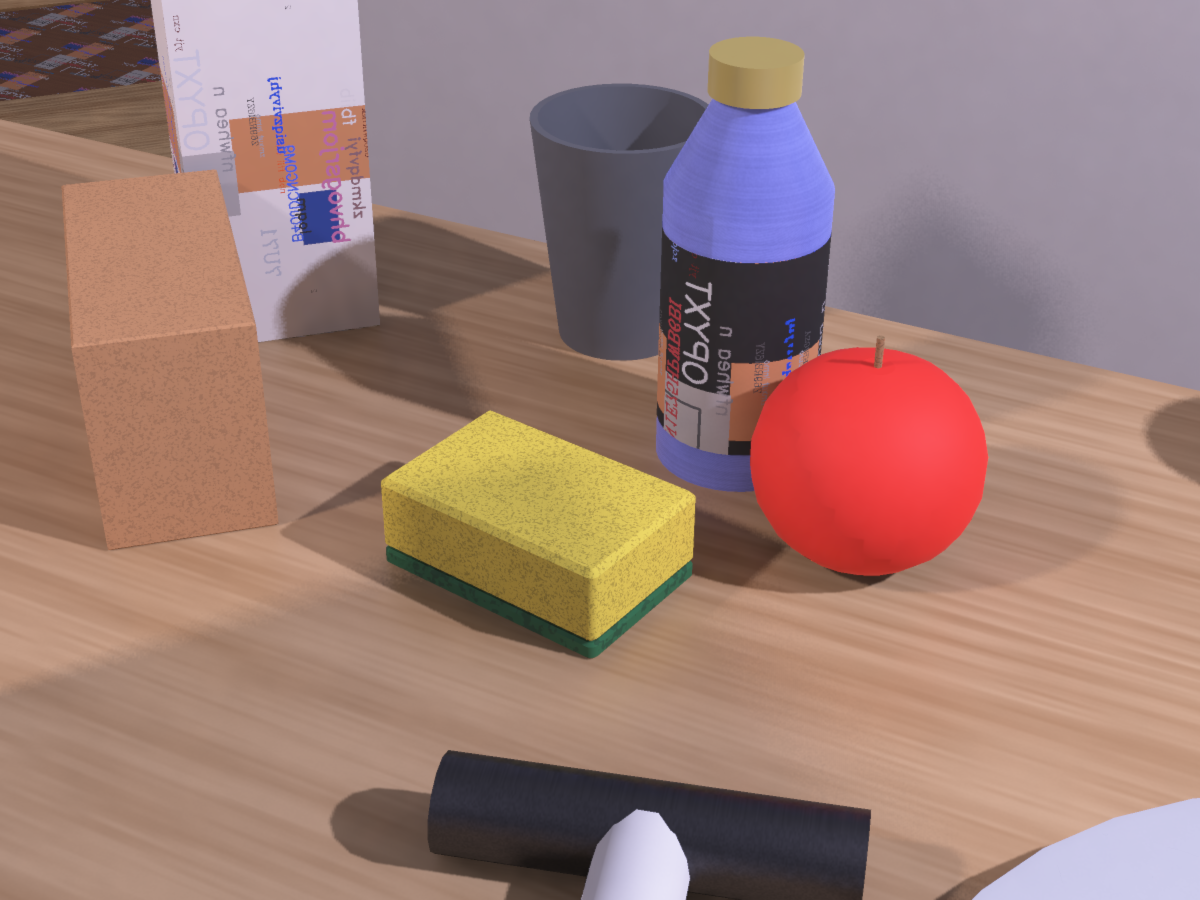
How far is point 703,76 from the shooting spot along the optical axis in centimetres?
102.1

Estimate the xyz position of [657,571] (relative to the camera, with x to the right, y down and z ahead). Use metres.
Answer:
(0.018, 0.038, 0.530)

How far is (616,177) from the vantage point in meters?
0.619

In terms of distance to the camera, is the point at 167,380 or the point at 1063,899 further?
the point at 167,380

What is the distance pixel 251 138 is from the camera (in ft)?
2.086

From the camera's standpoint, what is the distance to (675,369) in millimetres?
581

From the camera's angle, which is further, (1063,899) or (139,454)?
(139,454)

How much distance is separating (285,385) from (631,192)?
15.2 centimetres

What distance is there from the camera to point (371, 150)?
3.812 ft

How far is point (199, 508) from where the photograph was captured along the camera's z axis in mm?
562

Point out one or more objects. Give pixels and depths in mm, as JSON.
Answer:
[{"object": "sponge", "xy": [540, 531], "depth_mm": 516}, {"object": "bottle", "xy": [739, 262], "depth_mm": 547}]

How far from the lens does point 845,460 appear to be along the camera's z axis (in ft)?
1.680

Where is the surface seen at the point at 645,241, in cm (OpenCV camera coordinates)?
(1.7, -7.8, 63.8)

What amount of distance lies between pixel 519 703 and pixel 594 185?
0.212m

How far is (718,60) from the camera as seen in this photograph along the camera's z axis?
0.532 meters

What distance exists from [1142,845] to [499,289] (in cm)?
38.1

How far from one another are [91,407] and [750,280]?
21.2 cm

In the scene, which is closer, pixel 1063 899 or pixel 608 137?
pixel 1063 899
